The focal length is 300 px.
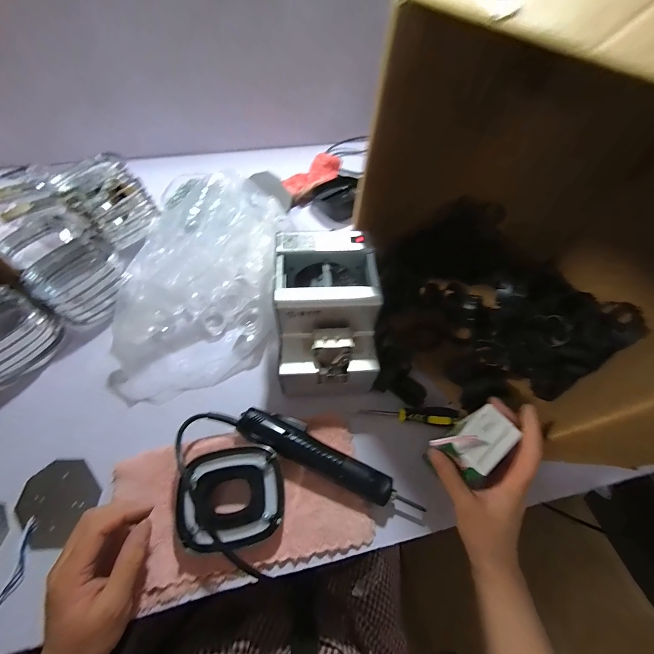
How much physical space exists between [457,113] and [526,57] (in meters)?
0.114

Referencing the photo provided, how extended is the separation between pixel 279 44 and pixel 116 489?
865 millimetres

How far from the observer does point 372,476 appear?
1.135 feet

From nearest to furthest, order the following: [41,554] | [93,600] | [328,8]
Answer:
1. [93,600]
2. [41,554]
3. [328,8]

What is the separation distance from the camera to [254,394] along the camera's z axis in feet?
1.418

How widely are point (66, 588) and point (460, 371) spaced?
1.559 ft

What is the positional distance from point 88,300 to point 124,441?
0.211 metres

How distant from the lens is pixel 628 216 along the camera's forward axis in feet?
1.350

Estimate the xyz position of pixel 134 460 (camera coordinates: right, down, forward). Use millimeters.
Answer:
(-235, 164, 367)

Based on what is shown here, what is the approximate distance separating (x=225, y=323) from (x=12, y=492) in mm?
314

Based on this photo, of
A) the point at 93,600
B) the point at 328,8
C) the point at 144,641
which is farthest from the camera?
the point at 328,8

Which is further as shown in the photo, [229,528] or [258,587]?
[258,587]

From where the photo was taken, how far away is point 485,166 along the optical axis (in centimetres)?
55.9

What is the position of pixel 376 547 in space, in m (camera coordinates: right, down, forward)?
(0.056, 0.248, 0.339)

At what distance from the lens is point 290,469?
1.222 ft

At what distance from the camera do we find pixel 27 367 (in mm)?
416

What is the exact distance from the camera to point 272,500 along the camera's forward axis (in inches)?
13.10

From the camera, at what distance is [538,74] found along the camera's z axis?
0.479 meters

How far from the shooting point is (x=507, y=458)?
307 millimetres

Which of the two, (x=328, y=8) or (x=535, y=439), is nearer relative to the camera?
(x=535, y=439)

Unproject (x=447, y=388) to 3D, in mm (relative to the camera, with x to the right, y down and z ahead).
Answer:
(171, 87, 427)

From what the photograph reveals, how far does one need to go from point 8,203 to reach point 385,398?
28.28 inches

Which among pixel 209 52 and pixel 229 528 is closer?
pixel 229 528
